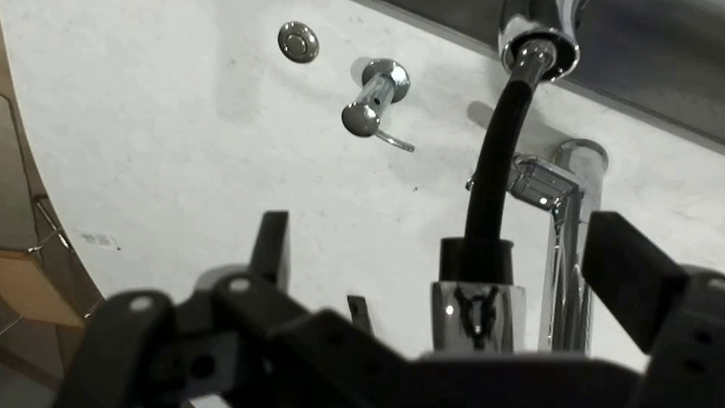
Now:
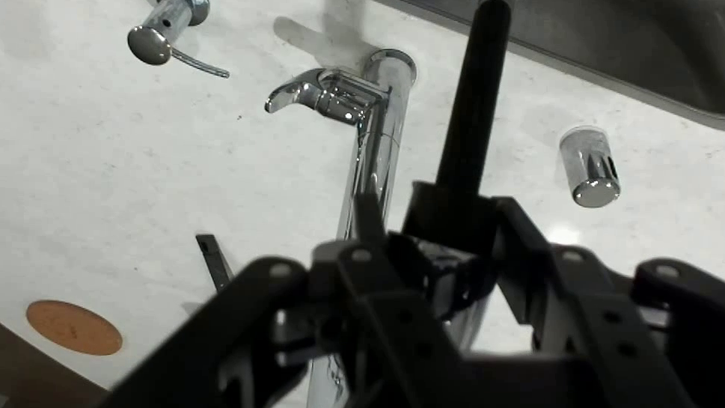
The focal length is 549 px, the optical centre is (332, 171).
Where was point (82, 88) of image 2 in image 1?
[275, 149]
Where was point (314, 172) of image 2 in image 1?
hidden
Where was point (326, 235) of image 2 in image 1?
hidden
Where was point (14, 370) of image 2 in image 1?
hidden
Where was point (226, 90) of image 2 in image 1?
[408, 163]
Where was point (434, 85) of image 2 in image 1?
[626, 178]
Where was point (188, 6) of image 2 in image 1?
[392, 86]
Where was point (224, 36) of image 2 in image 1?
[417, 114]
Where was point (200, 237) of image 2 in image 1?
[351, 298]
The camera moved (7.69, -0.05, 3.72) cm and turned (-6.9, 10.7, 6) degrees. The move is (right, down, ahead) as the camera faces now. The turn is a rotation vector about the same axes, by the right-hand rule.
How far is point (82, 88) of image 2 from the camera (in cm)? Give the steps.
In image 1: (275, 149)
Lens distortion: small
Without the rotation = (275, 149) rotated by (6.9, -10.7, -6) degrees = (161, 92)
Disparity in x = 161 - 82 = 79 px
Pixels from centre = 161 - 332 = -171 px
Depth = (focal length * move right - pixels from centre * move ahead) / disparity = (549 * 7.69 - (-171) * 3.72) / 79 = (4221.81 - (-636.12)) / 79 = 4857.93 / 79 = 61.5 cm
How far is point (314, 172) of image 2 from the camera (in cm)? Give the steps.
In image 1: hidden, so can't triangulate
Depth by eye ~ 64.9 cm
